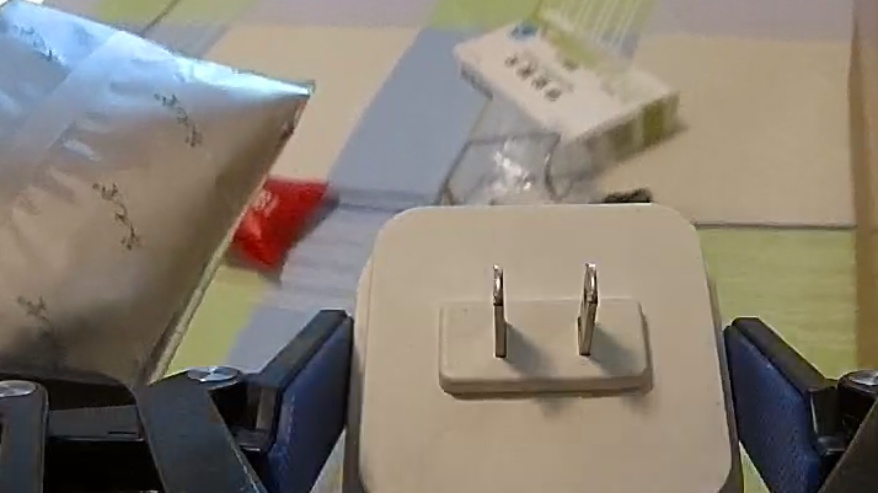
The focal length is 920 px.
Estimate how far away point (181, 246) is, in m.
0.189
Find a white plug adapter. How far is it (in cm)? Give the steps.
Position in the image: (573, 448)
Opposite edges: (351, 397), (728, 390)
Apparent size = √((728 - 351)² + (397 - 390)²) = 377 px
Actual size ≈ 5.0 cm
Distance = focal length · actual size / apparent size = 920 · 5.0 / 377 = 12.2 cm
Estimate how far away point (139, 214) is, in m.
0.180
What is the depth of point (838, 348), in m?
0.364
